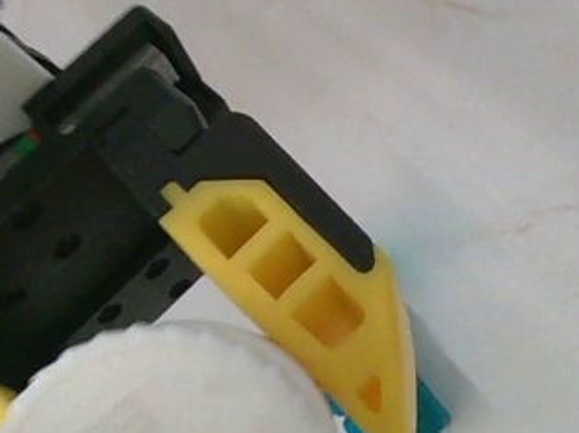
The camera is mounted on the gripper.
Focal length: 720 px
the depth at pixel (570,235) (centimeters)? 32.4 centimeters or so.
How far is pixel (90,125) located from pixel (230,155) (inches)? Estimated: 1.3 inches.
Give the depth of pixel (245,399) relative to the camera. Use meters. The camera is 0.085 meters from pixel (245,399).
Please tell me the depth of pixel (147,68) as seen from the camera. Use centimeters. Estimated at 15.4 centimeters.
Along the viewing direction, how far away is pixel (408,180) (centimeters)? About 35.8 centimeters from the camera.
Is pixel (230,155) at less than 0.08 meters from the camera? No
